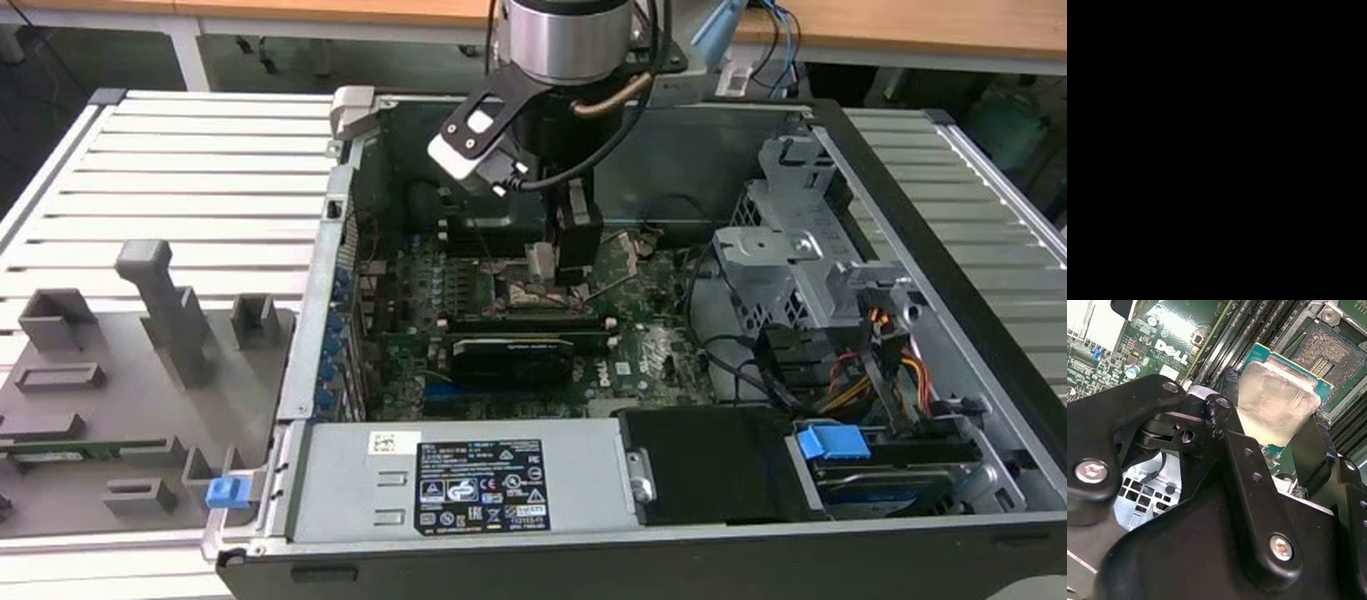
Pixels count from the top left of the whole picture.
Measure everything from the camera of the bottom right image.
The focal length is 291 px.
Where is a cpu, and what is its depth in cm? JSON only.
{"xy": [1278, 399], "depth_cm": 14.3}
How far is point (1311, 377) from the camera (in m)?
0.141
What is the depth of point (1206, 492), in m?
0.076
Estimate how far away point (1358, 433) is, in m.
0.253
